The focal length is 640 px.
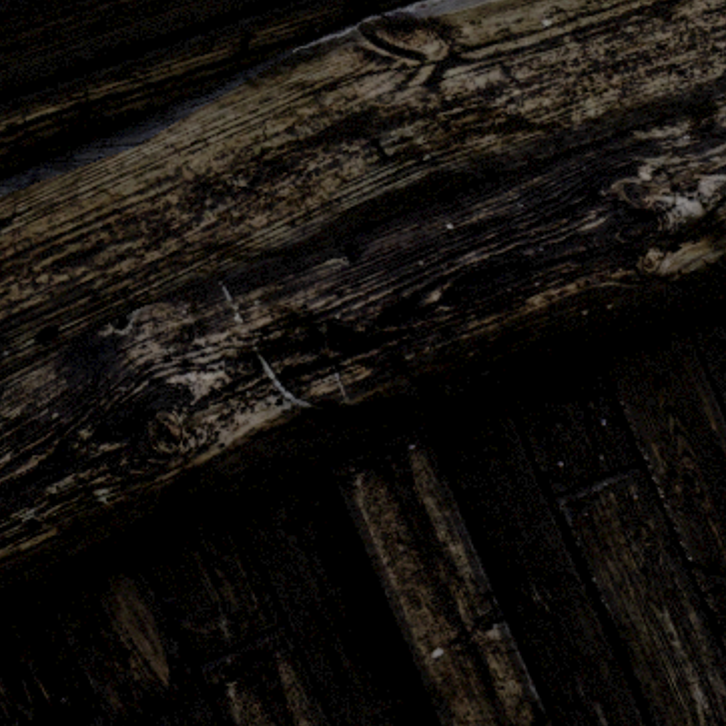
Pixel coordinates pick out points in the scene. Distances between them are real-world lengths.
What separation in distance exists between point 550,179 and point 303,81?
0.59m

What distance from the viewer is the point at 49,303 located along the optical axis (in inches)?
50.9

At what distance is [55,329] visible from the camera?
4.25 feet

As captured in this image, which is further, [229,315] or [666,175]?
[666,175]

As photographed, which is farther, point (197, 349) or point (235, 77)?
point (235, 77)

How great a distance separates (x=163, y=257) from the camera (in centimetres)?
133

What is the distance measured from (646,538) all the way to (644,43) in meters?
1.17

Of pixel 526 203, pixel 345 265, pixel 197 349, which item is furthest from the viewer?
pixel 526 203

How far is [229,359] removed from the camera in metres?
1.27

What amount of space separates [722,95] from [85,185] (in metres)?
1.46

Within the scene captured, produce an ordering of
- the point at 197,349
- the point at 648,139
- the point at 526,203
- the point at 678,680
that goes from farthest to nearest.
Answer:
the point at 678,680 → the point at 648,139 → the point at 526,203 → the point at 197,349

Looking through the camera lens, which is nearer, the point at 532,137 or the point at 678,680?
the point at 532,137

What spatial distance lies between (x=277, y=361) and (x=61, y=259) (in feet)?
1.68

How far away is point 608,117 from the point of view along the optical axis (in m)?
1.56

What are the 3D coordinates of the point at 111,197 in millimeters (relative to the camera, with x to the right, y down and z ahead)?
(-537, -351, 1304)

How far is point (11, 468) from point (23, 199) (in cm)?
56

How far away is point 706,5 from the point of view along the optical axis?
1632 millimetres

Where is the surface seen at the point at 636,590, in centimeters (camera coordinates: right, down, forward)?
(66, 56, 169)

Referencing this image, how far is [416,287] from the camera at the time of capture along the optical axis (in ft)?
4.49

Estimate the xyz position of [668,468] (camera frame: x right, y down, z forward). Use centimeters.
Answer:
(73, 26, 169)

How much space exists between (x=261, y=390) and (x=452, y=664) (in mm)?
784

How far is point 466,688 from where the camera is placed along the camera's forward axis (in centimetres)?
151

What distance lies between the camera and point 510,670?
1525 mm
